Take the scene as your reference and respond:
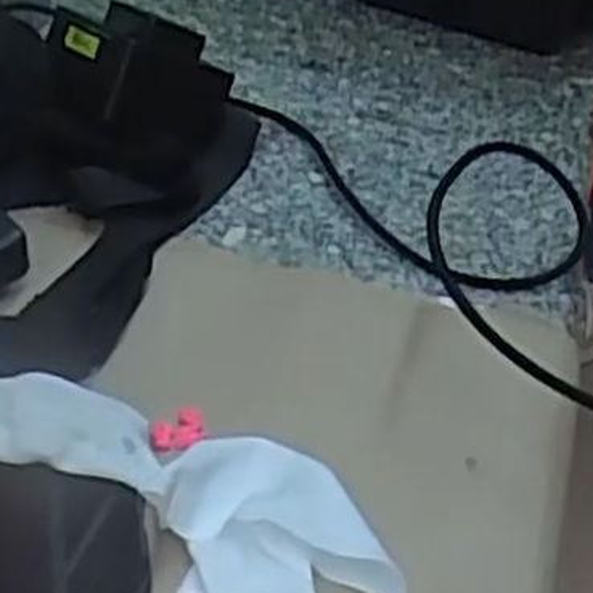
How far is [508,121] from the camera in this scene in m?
0.711

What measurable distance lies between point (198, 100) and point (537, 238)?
0.192 metres

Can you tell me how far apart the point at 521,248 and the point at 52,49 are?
0.261 meters

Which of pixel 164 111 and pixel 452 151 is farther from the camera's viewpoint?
pixel 452 151

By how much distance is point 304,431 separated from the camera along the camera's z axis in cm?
46.4

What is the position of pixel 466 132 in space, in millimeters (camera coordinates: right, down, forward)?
(101, -97, 688)

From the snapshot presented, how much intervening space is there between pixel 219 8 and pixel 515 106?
0.767 ft

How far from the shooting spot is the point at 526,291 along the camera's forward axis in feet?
1.822

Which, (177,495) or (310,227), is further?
(310,227)

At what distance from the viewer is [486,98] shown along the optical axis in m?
0.749

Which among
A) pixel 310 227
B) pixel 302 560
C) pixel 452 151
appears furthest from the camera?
pixel 452 151

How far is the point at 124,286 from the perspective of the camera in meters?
0.511

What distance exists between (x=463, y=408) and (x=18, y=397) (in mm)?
174

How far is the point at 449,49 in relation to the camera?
811mm

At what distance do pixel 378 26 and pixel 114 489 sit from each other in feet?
1.662

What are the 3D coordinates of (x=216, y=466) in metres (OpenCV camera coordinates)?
(-0.029, 0.061, 0.415)

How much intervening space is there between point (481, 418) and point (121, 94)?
0.810ft

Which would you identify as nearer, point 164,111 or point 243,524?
point 243,524

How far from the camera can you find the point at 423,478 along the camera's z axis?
0.449 metres

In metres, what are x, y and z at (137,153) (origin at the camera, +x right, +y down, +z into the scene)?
(-0.079, -0.071, 0.581)

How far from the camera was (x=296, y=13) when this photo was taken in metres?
0.836

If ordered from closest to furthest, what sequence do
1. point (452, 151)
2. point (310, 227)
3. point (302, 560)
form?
1. point (302, 560)
2. point (310, 227)
3. point (452, 151)

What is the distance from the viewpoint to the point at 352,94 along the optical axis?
0.720 metres
